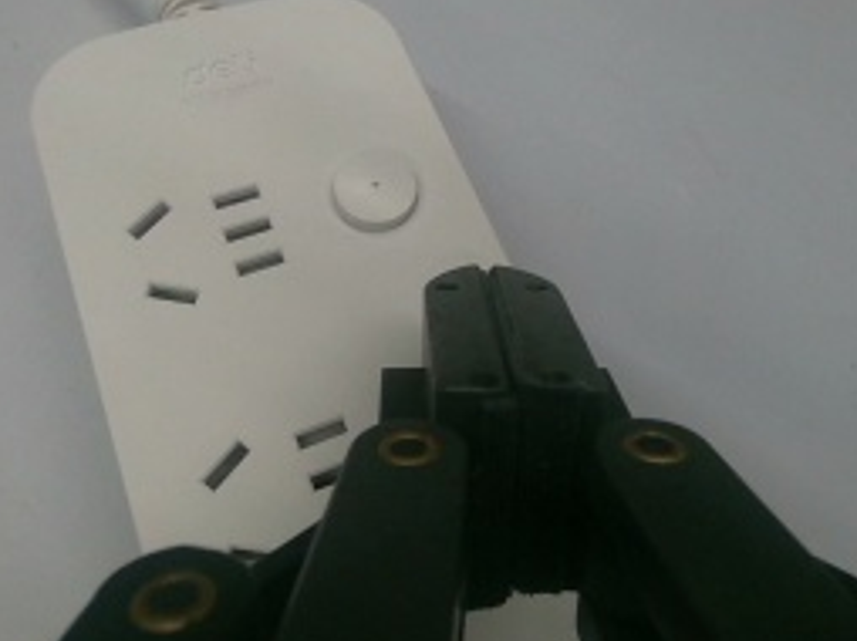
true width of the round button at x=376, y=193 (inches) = 0.5
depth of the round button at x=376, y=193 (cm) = 12.0
